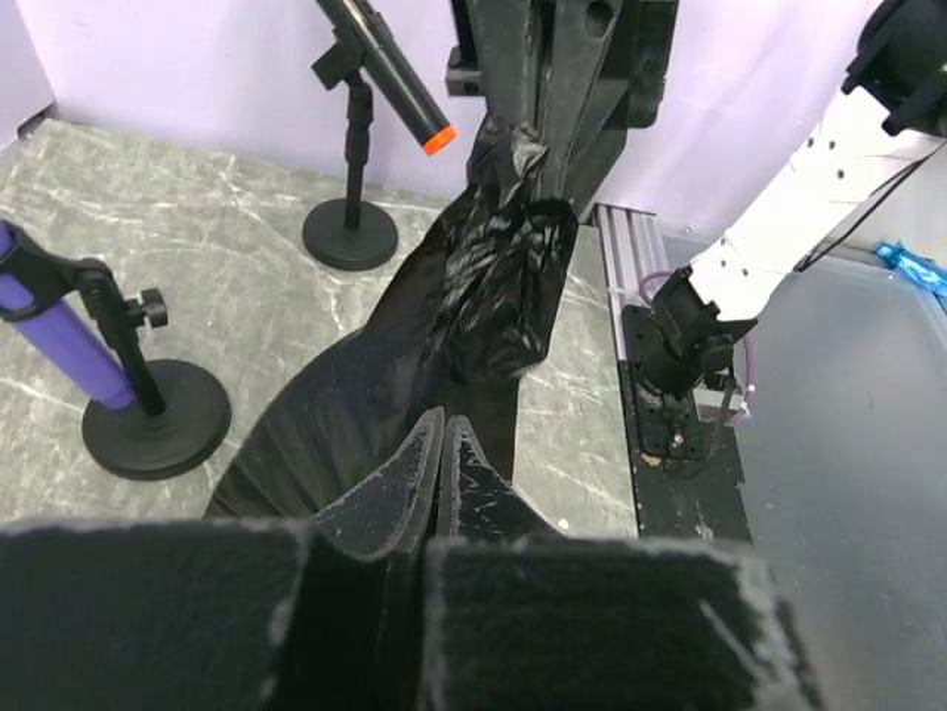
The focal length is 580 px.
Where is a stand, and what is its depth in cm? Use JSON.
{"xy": [349, 233], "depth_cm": 67.0}
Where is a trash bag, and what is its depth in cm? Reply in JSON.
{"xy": [462, 322], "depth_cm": 17.2}
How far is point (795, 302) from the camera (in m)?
0.79
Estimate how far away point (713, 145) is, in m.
0.74
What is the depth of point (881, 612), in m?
0.54
